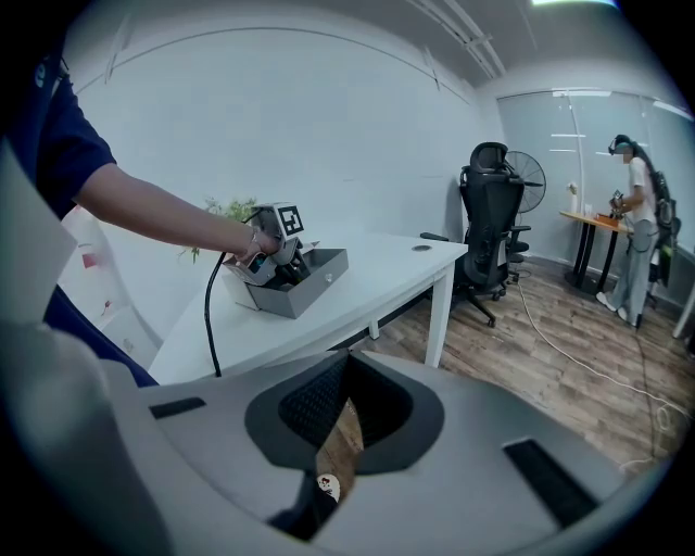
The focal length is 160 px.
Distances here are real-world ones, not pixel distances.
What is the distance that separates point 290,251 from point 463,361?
3.757 feet

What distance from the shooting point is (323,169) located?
0.760 meters

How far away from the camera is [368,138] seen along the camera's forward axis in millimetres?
828

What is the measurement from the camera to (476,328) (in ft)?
3.334

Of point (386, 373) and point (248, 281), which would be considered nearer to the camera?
point (386, 373)

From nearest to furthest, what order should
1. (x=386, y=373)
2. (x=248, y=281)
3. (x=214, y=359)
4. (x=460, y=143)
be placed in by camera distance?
1. (x=386, y=373)
2. (x=214, y=359)
3. (x=248, y=281)
4. (x=460, y=143)

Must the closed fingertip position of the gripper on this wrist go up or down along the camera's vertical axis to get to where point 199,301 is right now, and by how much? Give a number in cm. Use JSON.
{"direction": "down", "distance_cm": 4.5}

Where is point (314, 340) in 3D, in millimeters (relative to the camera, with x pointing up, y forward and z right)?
(-111, 260, -59)

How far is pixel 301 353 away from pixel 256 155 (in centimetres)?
81.7

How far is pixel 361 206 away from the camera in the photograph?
923mm

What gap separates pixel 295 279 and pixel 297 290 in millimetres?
55

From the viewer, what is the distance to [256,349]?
0.229m

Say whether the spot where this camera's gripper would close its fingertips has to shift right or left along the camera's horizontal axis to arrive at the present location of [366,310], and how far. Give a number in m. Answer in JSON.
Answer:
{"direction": "right", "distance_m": 0.038}

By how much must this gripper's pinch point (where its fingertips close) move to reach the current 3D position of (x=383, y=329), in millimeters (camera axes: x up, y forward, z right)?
(-389, 1144, 275)

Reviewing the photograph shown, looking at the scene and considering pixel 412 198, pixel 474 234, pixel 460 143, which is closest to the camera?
pixel 474 234

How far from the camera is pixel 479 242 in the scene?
0.835m

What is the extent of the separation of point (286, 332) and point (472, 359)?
3.707 ft

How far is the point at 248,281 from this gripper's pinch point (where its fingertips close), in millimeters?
245

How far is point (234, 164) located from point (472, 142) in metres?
2.509

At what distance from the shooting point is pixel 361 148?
2.704ft

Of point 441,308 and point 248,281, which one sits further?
point 441,308

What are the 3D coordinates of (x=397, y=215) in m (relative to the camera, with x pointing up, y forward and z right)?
(0.406, 1.084, 0.333)

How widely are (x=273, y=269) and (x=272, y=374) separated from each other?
241 mm

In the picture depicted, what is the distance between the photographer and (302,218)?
0.776m

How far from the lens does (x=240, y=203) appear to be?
48.6cm

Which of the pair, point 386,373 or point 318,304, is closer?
point 386,373

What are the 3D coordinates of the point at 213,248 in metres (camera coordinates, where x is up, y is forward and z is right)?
(0.040, 0.211, -0.213)
